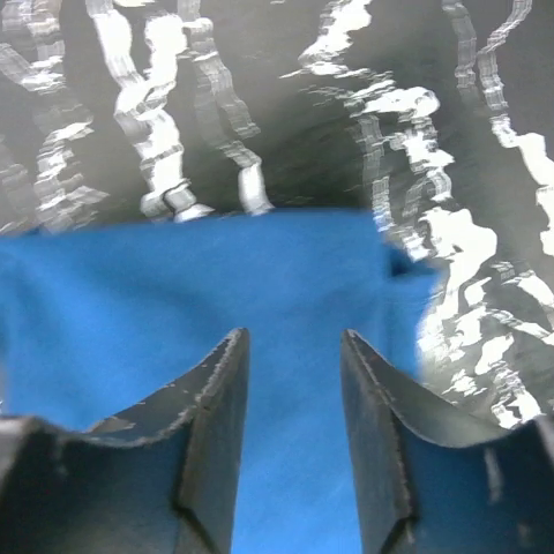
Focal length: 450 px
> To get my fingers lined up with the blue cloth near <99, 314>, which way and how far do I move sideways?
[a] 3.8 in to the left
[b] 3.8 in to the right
a
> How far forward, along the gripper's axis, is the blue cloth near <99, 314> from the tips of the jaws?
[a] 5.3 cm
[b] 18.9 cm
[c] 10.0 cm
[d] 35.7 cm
a
